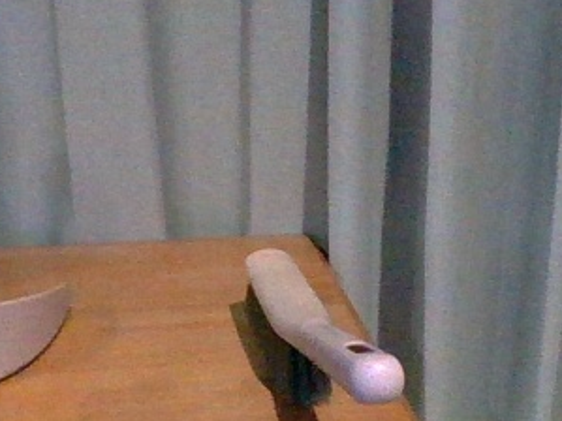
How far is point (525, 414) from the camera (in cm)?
84.7
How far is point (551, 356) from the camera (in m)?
0.838
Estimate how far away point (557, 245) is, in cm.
76.8
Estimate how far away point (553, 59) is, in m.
0.723
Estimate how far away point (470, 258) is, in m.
0.836
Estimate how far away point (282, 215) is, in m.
0.775
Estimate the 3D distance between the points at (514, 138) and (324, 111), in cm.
25.8
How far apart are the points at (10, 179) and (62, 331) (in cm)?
22.9
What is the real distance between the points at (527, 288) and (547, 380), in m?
0.107
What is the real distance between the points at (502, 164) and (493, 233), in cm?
7.9
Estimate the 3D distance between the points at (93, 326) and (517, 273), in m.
0.504
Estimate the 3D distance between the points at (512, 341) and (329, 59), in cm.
40.8
